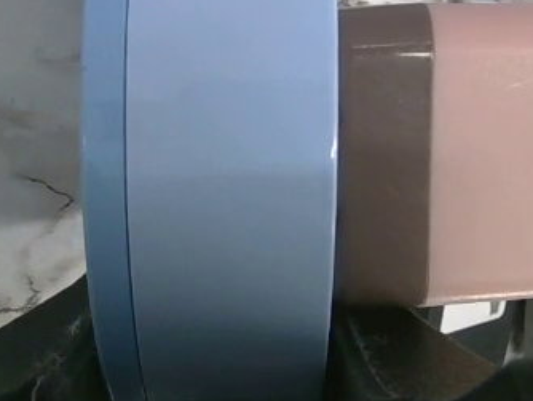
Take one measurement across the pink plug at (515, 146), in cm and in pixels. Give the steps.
Physical size ≈ 3.9 cm
Endpoints: (515, 3), (515, 299)
Size in pixels = 299 − 3 = 296 px
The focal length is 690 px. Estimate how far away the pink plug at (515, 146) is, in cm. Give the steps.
Distance from the camera = focal length × physical size / size in pixels = 690 × 3.9 / 296 = 9.1 cm
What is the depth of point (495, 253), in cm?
9.0
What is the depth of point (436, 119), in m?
0.086
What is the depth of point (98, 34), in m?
0.075
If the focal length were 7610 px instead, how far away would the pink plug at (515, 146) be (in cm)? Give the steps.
Distance from the camera = focal length × physical size / size in pixels = 7610 × 3.9 / 296 = 100.3 cm
